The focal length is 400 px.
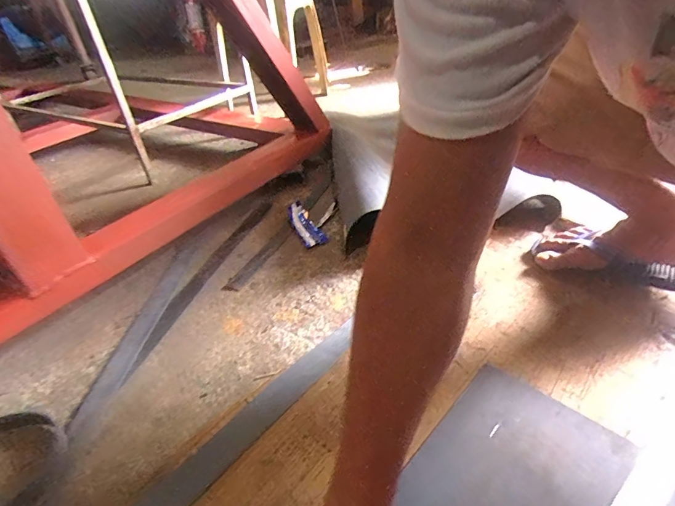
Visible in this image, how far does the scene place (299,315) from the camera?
2.243ft

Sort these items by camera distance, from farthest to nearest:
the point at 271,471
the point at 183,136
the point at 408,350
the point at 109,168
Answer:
1. the point at 183,136
2. the point at 109,168
3. the point at 271,471
4. the point at 408,350

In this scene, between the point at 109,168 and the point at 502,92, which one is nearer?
the point at 502,92

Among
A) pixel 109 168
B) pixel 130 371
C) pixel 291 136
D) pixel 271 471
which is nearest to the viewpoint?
pixel 271 471

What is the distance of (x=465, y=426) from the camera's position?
0.468m

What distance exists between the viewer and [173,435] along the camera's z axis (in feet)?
1.718

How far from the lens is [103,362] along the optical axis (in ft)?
2.123

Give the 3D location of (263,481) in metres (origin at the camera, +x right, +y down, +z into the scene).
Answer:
(-0.082, 0.254, 0.443)

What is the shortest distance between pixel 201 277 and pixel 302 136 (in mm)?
537

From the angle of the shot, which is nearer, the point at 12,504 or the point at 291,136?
the point at 12,504

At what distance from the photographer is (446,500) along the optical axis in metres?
0.413

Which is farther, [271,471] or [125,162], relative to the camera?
[125,162]

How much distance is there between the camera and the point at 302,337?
643mm

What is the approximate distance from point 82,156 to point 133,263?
0.875 m

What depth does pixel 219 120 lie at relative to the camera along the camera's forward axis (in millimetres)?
1344

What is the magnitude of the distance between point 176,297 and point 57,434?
276 millimetres

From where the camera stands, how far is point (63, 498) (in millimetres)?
467

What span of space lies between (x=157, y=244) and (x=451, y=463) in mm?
668

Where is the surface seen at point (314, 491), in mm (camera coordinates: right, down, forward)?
(-25, 259, 432)

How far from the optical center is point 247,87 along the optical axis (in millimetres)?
1379

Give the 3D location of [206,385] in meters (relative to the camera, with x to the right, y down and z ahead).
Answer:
(-0.192, 0.195, 0.585)

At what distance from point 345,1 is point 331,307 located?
93.92 inches

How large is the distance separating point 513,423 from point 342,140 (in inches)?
36.46
